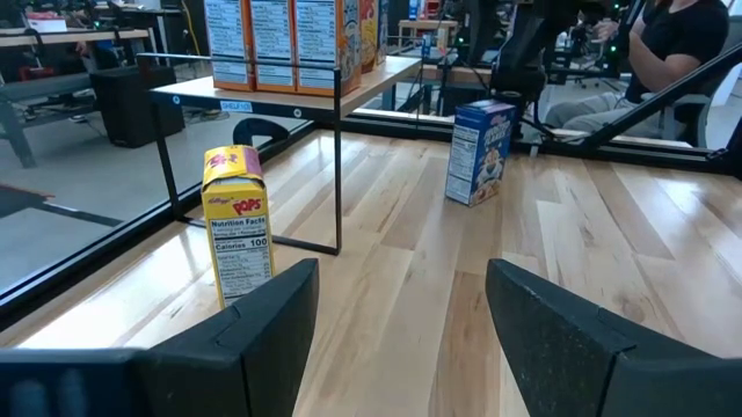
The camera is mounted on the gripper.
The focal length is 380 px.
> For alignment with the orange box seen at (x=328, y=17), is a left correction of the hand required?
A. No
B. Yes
B.
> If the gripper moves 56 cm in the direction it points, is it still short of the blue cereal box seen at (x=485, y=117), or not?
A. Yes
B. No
B.
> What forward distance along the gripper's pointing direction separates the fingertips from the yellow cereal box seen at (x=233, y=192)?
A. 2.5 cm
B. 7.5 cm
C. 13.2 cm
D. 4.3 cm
C.
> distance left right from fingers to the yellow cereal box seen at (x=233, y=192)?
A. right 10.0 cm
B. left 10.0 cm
B.
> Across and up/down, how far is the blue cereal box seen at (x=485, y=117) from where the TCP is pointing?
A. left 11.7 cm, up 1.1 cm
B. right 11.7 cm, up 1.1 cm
B.
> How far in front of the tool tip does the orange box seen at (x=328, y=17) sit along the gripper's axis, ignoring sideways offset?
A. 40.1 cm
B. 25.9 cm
B.
